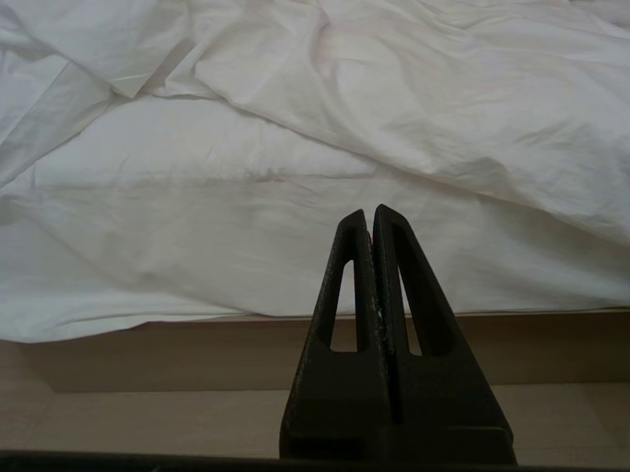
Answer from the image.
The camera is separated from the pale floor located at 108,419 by 829 mm.
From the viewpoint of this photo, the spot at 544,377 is 797 mm away.
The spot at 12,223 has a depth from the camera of 561 mm.
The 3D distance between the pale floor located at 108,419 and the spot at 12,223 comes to 456 mm.
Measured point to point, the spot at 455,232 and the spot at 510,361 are 383 mm apart.
